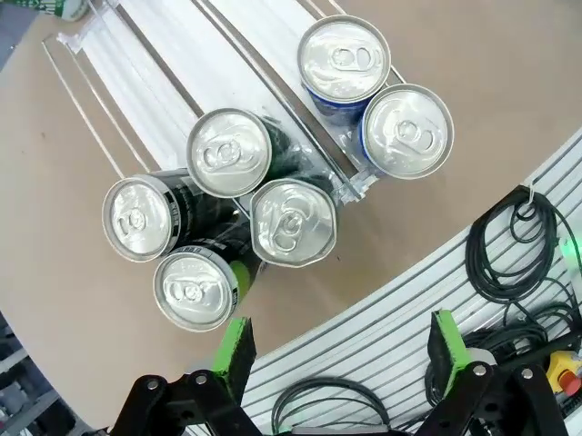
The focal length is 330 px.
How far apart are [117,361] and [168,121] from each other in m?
0.347

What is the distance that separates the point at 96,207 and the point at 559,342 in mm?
752

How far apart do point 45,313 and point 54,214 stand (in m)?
0.183

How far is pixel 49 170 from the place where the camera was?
0.362 meters

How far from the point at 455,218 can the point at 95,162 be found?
40.8cm

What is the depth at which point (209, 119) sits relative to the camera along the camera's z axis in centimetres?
18.0

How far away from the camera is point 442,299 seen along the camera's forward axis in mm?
466

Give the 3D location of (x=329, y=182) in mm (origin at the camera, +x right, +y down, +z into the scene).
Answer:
(35, -36, 293)

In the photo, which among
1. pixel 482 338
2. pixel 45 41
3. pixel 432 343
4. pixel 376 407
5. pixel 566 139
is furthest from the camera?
pixel 376 407

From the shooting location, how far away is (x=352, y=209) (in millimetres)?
316

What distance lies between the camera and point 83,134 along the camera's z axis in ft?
1.128

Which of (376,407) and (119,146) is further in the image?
(376,407)

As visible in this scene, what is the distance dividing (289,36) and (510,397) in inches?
12.54

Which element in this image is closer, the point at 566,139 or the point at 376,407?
the point at 566,139

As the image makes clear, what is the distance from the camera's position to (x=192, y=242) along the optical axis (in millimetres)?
207

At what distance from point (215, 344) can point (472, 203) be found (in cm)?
32.8

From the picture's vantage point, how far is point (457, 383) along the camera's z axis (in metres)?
0.082

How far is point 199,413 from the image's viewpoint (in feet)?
0.296

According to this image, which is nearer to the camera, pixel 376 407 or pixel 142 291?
pixel 142 291

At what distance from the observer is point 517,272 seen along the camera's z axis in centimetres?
42.9

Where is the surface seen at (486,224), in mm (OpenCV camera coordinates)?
(288, 4, 424)

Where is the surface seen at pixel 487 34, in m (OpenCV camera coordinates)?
(0.204, -0.193, 0.258)

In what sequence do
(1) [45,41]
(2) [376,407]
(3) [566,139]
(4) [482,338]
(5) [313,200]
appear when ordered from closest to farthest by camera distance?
(5) [313,200] → (3) [566,139] → (1) [45,41] → (4) [482,338] → (2) [376,407]
